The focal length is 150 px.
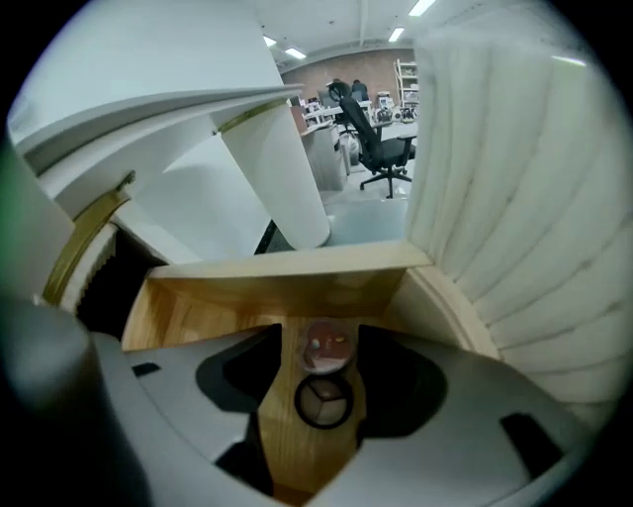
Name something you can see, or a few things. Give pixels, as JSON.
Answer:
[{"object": "drawer", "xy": [189, 311]}]

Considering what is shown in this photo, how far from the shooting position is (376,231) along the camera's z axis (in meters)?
0.875

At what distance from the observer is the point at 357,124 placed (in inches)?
38.59

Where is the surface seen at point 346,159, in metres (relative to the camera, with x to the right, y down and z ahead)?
(0.368, -1.257, 1.787)

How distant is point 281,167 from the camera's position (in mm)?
505

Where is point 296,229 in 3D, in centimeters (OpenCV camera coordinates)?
(-11.7, -12.6, 75.0)

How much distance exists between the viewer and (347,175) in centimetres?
189.6

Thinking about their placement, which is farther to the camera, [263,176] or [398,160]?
[398,160]

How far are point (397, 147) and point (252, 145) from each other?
1.356 meters

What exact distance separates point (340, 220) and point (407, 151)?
0.877m

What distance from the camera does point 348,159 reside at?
6.051ft

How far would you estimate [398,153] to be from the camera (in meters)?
1.069

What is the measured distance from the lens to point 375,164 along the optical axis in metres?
1.211

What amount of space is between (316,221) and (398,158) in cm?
102.0

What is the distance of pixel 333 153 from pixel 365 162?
1.164 feet

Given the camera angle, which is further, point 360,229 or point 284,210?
point 360,229

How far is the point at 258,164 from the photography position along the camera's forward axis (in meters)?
0.479

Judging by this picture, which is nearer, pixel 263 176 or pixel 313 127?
pixel 263 176
